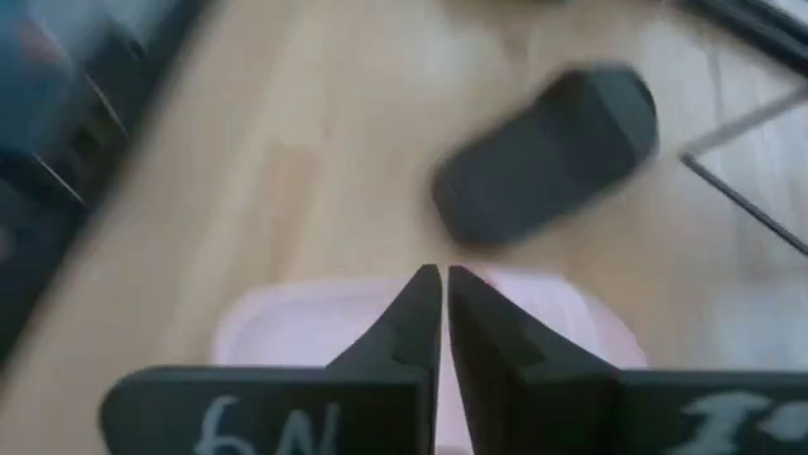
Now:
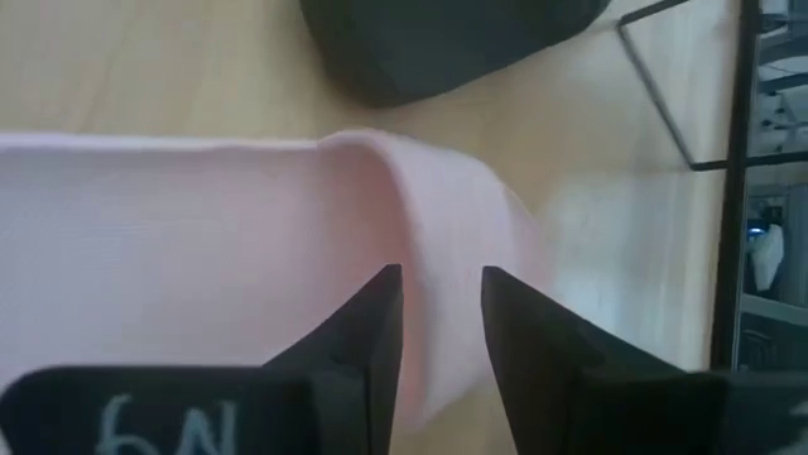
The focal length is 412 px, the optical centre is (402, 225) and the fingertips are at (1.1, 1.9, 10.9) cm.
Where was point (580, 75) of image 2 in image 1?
[664, 201]
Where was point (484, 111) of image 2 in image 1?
[574, 241]
